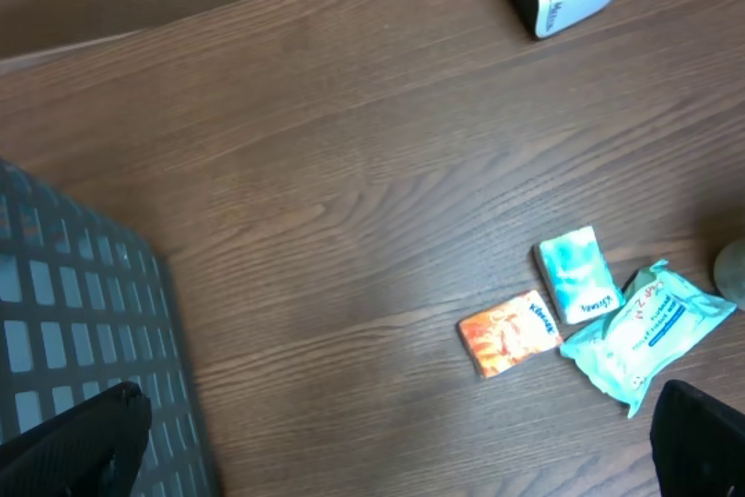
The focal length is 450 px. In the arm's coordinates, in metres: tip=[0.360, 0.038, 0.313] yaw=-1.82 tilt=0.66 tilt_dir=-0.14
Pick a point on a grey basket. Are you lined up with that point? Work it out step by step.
Grey basket: at (61, 318)
Going straight down, the gripper lands at: (414, 355)
Offset right in the image ≈ -0.198 m
Offset up in the image ≈ 0.024 m
Image right, in the arm's axes = (cos(yaw), sin(yaw)) = (cos(-1.82), sin(-1.82)) = (-0.247, -0.969)
Image up, in the arm's axes = (-sin(yaw), cos(yaw)) = (0.969, -0.247)
Move = offset right × image right + offset up × image up = -0.198 × (-0.247, -0.969) + 0.024 × (0.969, -0.247) = (0.072, 0.186) m
Goal = tip + move = (0.360, 0.038) + (0.072, 0.186) = (0.432, 0.224) m
Distance to move = √(0.072² + 0.186²) = 0.199 m
Lined up (within 0.02 m)? 0.199 ≥ 0.02, so no
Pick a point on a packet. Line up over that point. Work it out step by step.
Packet: at (638, 338)
Going straight down, the gripper lands at: (414, 355)
Offset right in the image ≈ 0.185 m
Offset up in the image ≈ 0.015 m
Image right, in the arm's axes = (cos(yaw), sin(yaw)) = (cos(-1.82), sin(-1.82)) = (-0.247, -0.969)
Image up, in the arm's axes = (-sin(yaw), cos(yaw)) = (0.969, -0.247)
Move = offset right × image right + offset up × image up = 0.185 × (-0.247, -0.969) + 0.015 × (0.969, -0.247) = (-0.031, -0.183) m
Goal = tip + move = (0.360, 0.038) + (-0.031, -0.183) = (0.329, -0.145) m
Distance to move = √((-0.031)² + (-0.183)²) = 0.186 m
Lined up before the move (within 0.02 m)? 0.186 ≥ 0.02, so no
